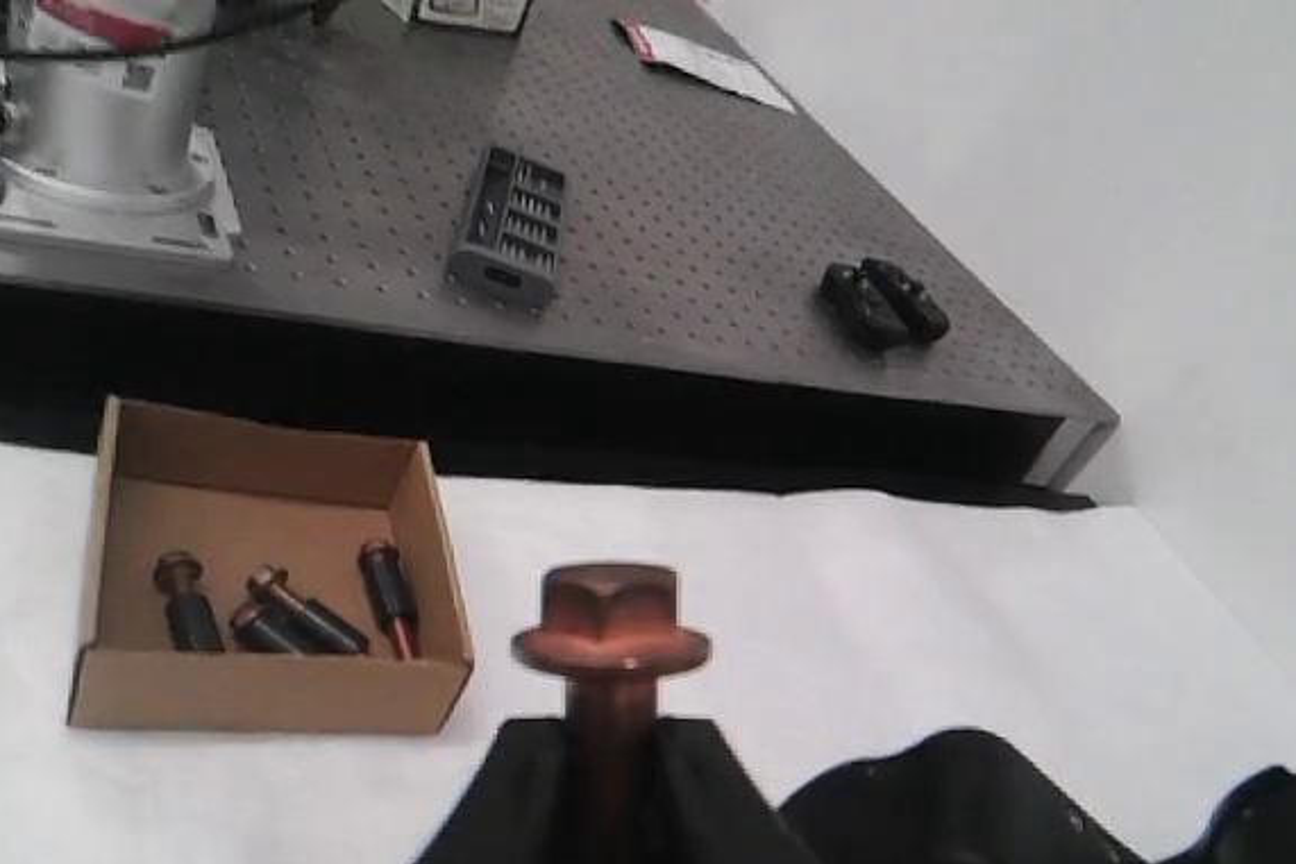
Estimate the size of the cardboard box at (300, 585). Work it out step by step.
Physical size ≈ 15.1 cm
Edge pixels: (86, 561), (462, 604)
Size in the image = √((462 − 86)² + (604 − 561)²) = 378 px
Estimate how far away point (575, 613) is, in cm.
11.1
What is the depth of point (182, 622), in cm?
47.4
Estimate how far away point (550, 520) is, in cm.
64.9
